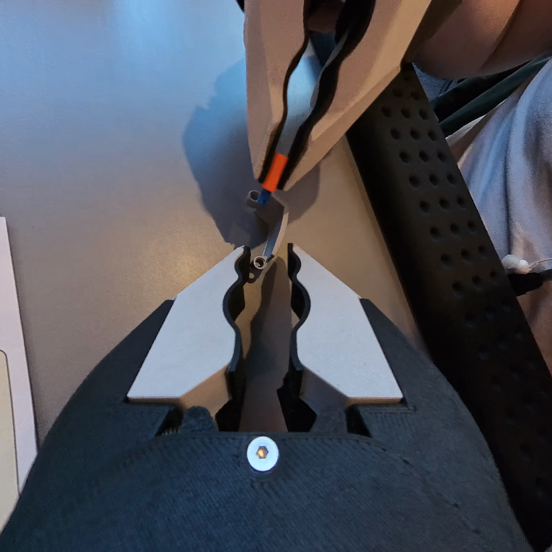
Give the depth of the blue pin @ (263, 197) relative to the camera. Roughly 12.4 cm from the viewpoint.
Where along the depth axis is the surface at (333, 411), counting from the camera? Somewhere near 6.1 cm.
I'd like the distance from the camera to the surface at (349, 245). Estimated at 18.8 cm.
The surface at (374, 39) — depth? Close to 9.5 cm.
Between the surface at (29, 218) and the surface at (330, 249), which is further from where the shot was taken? The surface at (330, 249), I'd say.
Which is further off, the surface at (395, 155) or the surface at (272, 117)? It's the surface at (395, 155).
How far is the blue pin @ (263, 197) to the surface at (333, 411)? That's roughly 9.5 cm.
